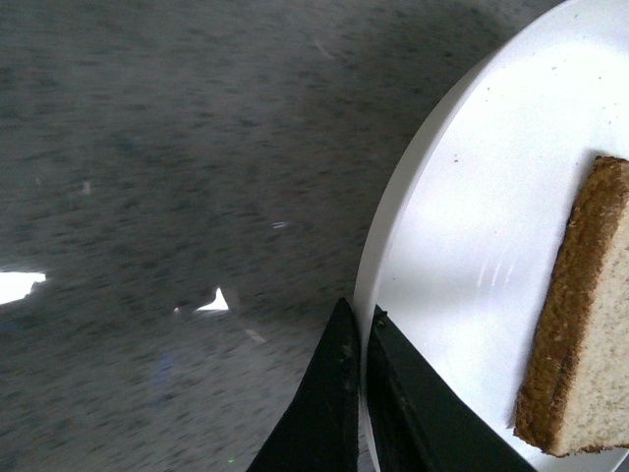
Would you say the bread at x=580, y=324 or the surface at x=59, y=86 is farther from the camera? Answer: The bread at x=580, y=324.
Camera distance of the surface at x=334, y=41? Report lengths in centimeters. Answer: 14.6 cm.
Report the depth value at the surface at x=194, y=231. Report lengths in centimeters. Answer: 12.9 cm.
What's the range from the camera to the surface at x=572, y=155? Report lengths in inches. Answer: 5.6 in.
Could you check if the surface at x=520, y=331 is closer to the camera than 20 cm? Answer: Yep.
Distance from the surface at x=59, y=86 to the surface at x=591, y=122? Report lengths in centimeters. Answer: 17.4 cm.
